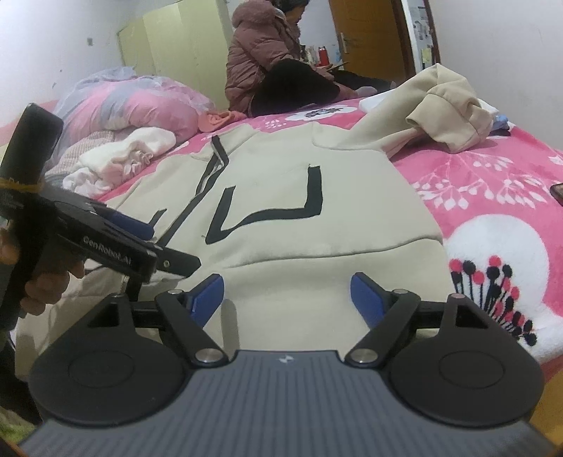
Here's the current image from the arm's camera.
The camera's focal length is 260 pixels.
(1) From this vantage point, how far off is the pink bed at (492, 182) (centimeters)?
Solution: 23.7
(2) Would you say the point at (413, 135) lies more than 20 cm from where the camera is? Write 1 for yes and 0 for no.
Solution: 1
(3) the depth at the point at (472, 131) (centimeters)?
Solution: 29.4
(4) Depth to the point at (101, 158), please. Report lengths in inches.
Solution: 24.1
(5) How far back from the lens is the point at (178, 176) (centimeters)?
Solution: 49.0
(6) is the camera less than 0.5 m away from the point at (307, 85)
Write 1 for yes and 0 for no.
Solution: 0
